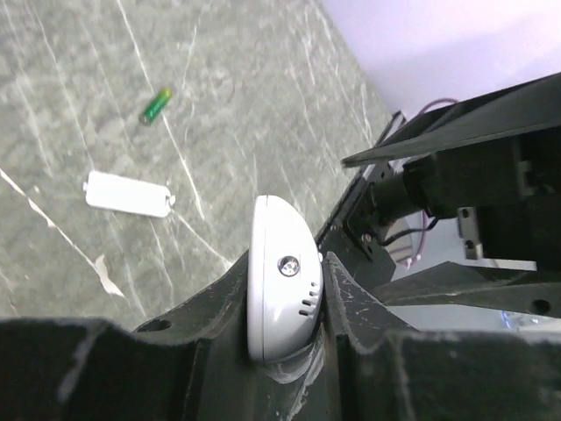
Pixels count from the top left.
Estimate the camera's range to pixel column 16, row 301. Estimated at 9.2 in.
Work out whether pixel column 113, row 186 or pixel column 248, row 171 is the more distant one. Probably pixel column 248, row 171.
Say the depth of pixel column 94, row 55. That's 12.8 in.
